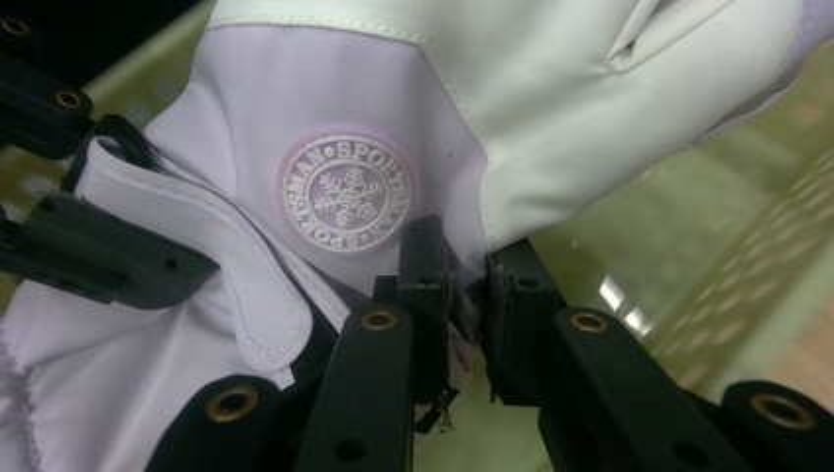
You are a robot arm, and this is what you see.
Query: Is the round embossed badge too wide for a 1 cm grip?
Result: Yes.
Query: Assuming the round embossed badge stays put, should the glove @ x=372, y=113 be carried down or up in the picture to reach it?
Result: Down.
